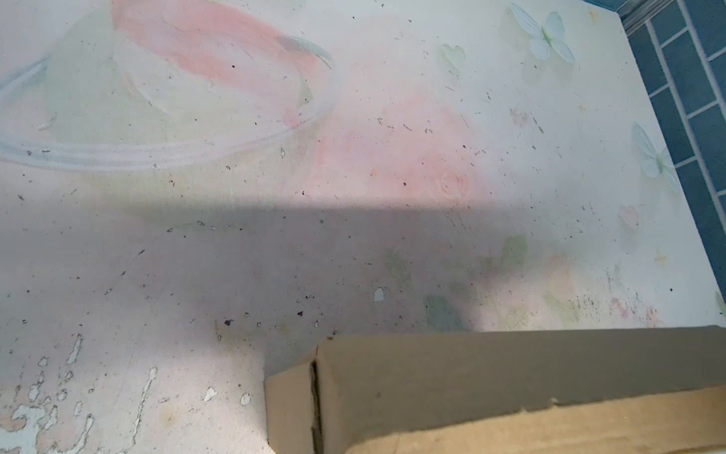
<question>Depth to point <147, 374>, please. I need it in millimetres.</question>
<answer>186 millimetres</answer>
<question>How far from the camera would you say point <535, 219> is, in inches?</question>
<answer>15.8 inches</answer>
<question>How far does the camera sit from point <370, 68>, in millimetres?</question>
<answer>365 millimetres</answer>
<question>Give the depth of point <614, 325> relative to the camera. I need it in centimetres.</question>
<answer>40.3 centimetres</answer>
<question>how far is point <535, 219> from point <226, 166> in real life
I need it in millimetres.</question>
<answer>330 millimetres</answer>
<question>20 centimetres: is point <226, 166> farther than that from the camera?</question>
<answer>Yes</answer>
